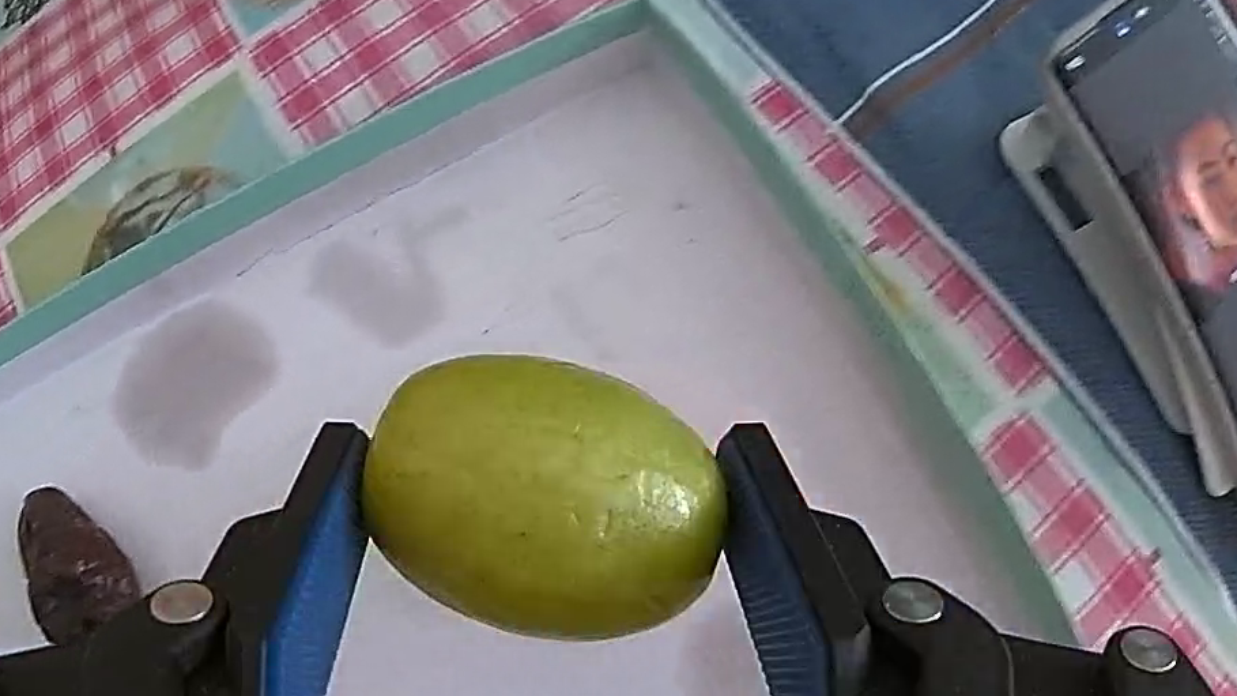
Q: Before the grasp: does the oval green fruit fit within a 3 centimeters grip aperture?
A: No.
